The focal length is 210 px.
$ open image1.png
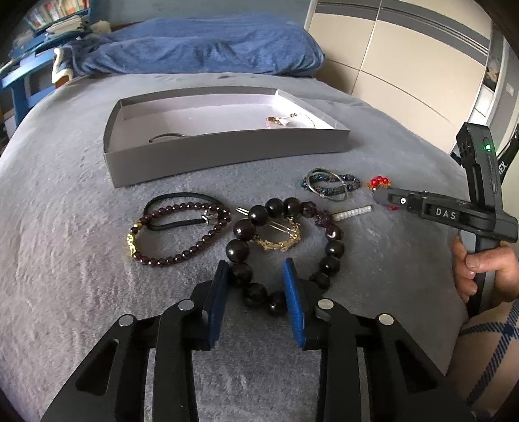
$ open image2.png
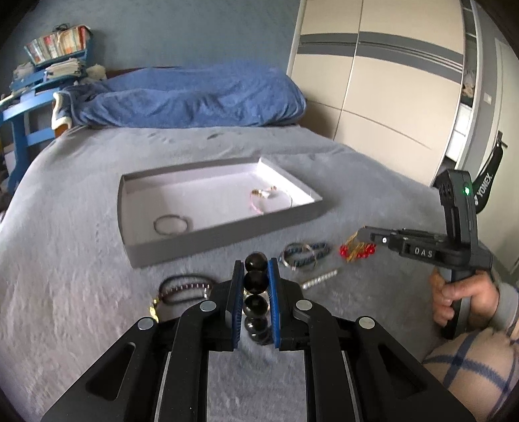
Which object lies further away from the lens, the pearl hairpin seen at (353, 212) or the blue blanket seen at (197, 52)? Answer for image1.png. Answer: blue blanket
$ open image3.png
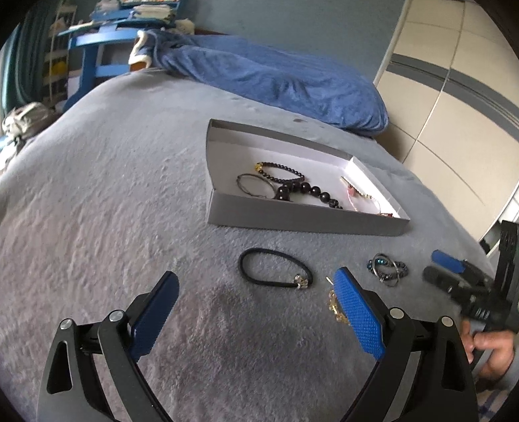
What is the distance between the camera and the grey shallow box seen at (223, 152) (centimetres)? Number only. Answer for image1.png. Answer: 17.9
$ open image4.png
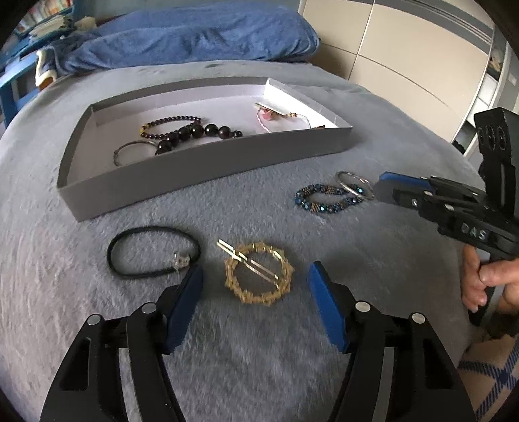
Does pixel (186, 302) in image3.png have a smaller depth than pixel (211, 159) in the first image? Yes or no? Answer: Yes
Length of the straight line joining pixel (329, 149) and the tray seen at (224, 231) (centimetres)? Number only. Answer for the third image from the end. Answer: 72.6
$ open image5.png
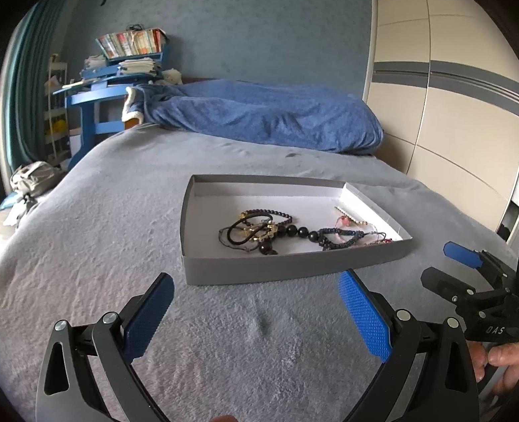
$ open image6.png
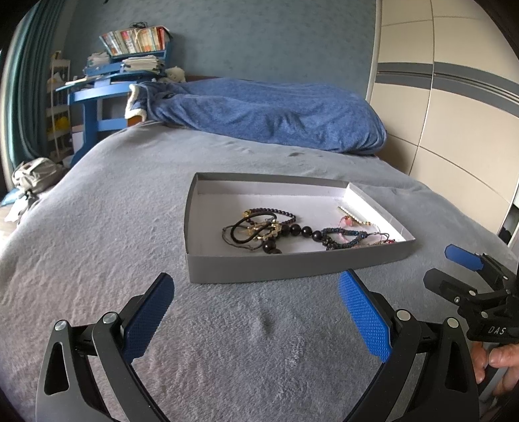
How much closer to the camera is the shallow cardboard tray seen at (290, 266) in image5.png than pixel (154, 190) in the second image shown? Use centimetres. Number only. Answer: 14.5
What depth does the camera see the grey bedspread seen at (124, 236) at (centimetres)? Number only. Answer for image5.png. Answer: 20.7
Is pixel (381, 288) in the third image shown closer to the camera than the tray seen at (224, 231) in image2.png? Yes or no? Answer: Yes
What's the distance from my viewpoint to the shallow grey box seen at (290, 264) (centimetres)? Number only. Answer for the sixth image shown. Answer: 17.8
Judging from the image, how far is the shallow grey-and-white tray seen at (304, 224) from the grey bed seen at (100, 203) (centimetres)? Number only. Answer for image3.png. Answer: 19.6
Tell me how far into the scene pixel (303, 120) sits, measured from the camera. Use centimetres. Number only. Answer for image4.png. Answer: 27.5
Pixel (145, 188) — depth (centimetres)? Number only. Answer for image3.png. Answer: 18.1
